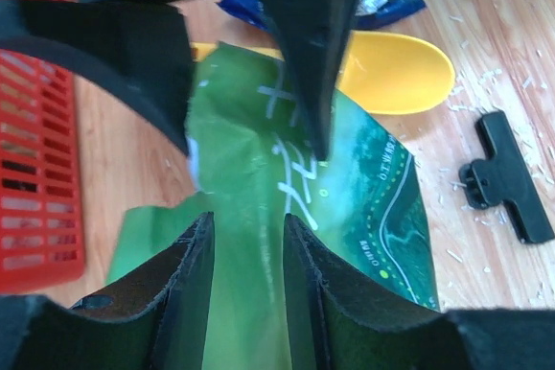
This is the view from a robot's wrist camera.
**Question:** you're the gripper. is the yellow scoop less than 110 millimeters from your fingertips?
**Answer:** Nope

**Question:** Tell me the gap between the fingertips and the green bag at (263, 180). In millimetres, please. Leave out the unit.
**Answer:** 22

